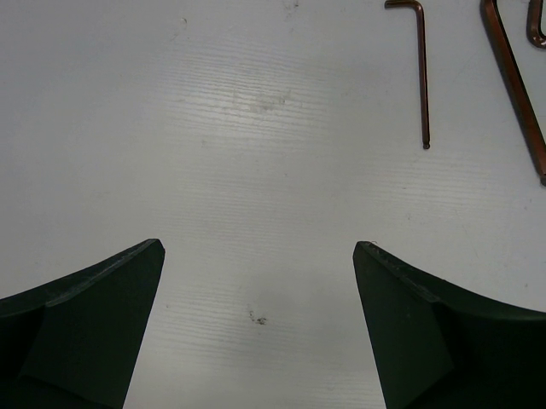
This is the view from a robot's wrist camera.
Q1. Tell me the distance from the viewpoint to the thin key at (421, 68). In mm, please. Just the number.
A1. 279

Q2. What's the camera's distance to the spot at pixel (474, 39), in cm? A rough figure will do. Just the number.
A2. 28

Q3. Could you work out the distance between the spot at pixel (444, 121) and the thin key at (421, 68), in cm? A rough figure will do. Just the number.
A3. 5

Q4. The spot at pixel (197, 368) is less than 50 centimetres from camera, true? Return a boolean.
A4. true

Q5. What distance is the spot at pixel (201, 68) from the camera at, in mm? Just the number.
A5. 285

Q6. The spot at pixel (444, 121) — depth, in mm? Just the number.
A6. 281

